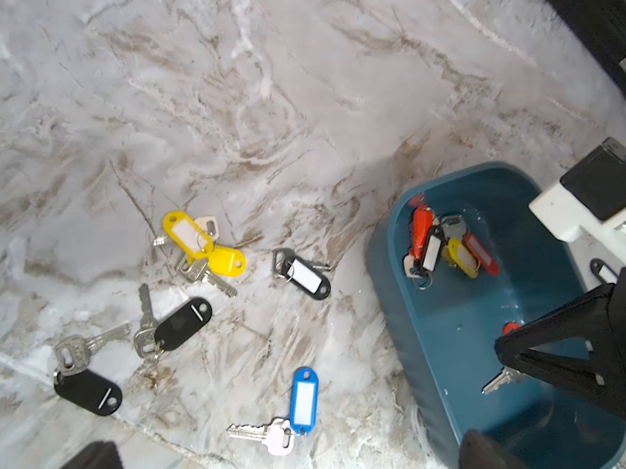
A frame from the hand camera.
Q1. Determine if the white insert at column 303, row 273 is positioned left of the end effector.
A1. no

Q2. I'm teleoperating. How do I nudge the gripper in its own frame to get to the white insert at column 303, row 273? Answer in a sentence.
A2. You'd move 10 mm right, 65 mm down and 206 mm forward.

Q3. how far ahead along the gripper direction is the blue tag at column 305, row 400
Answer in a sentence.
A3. The blue tag at column 305, row 400 is 146 mm ahead.

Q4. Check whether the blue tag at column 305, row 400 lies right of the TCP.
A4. yes

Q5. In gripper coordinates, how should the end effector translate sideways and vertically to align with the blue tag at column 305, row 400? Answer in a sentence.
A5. To center the blue tag at column 305, row 400 on the tool axis, the gripper moves 11 mm right and 141 mm down.

